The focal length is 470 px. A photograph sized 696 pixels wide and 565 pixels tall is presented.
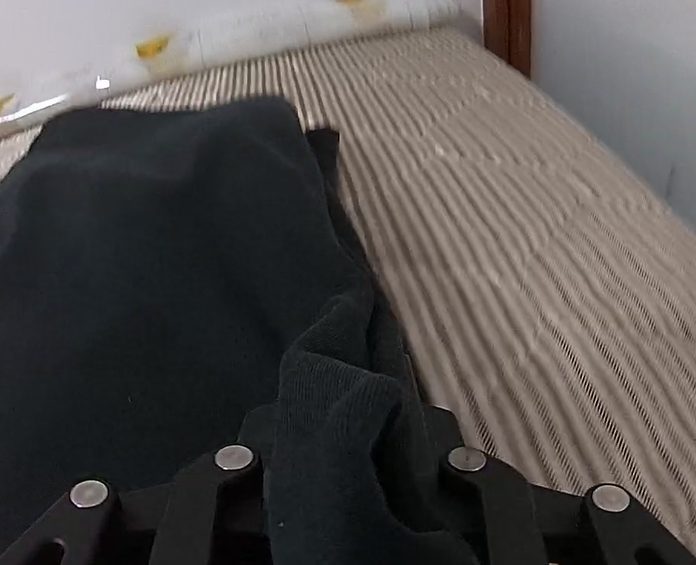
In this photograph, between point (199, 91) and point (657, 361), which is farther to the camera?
point (199, 91)

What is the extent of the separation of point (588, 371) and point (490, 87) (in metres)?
0.30

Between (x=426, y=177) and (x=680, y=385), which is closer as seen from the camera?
(x=680, y=385)

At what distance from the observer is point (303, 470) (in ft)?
0.26

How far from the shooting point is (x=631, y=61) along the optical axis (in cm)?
36.7

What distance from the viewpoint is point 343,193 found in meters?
0.30

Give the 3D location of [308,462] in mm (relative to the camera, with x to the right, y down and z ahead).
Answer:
(-7, 33, 82)

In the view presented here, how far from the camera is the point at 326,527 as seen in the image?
71 mm

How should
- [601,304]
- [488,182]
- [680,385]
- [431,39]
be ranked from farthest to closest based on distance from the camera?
[431,39] → [488,182] → [601,304] → [680,385]

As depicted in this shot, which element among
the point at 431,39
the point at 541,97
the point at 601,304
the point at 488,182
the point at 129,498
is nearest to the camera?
the point at 129,498

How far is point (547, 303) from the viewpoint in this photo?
22.0cm

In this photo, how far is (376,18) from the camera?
48.7 centimetres

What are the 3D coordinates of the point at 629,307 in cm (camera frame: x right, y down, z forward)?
(14.2, 1.5, 21.0)

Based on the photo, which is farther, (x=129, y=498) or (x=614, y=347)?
(x=614, y=347)

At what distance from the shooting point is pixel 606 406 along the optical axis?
0.18 m

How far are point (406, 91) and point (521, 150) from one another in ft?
0.44

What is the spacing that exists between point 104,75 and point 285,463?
0.56m

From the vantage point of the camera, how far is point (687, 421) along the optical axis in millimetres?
162

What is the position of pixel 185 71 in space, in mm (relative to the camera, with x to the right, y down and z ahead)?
(-189, -242, 486)

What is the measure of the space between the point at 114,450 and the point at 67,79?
53.0 cm

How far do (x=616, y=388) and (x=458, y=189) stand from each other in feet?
0.52

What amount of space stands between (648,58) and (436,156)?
0.25m

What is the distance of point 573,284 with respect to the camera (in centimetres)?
22.6
